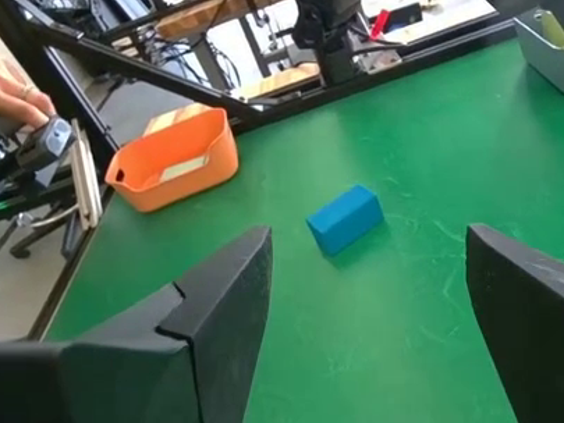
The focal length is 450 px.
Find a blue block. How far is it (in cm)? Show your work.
Position in the image: (343, 221)
Endpoints: (316, 240), (377, 198)
Apparent size = √((377 - 316)² + (240 - 198)²) = 74 px
Actual size ≈ 6.4 cm
Depth = focal length × actual size / apparent size = 450 × 6.4 / 74 = 38.9 cm
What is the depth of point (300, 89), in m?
0.667
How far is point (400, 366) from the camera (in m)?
0.294
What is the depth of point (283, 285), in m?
0.384
